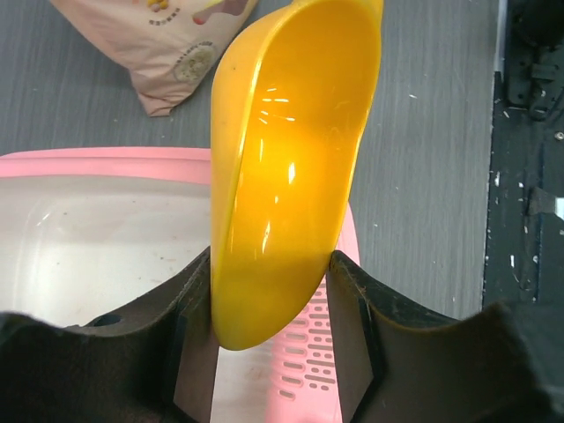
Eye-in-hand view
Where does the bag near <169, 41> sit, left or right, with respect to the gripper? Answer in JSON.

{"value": "left"}

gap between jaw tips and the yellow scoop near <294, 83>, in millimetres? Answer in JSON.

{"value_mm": 70}

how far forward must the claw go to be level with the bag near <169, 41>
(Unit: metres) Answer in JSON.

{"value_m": 0.229}

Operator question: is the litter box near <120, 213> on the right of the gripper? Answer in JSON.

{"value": false}

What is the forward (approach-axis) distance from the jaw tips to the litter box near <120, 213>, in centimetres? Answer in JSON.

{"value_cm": 16.4}

